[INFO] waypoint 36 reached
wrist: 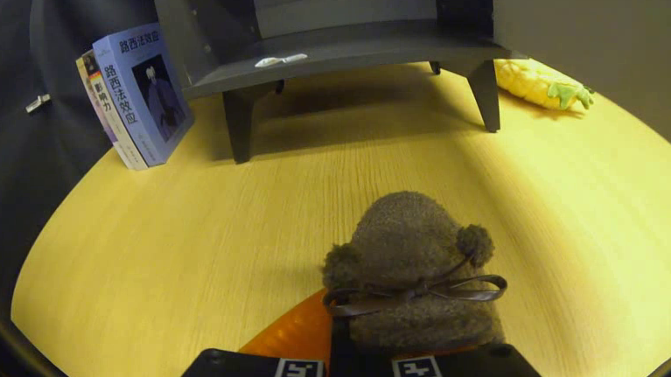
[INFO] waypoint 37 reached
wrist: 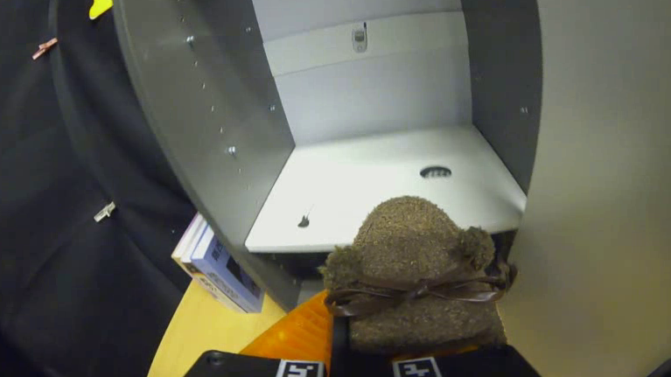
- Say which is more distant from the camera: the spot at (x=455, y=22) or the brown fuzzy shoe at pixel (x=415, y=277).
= spot at (x=455, y=22)
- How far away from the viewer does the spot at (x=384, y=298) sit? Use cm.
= 10.8
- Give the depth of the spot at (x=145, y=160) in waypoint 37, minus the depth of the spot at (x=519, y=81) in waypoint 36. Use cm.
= 39.0
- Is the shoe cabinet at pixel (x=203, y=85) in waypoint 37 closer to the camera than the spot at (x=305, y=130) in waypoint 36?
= Yep.
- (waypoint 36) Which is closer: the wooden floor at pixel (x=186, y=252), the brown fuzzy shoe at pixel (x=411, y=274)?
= brown fuzzy shoe
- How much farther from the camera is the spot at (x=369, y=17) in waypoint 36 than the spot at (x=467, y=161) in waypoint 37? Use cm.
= 6.3
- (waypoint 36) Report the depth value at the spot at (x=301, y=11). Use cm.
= 43.7
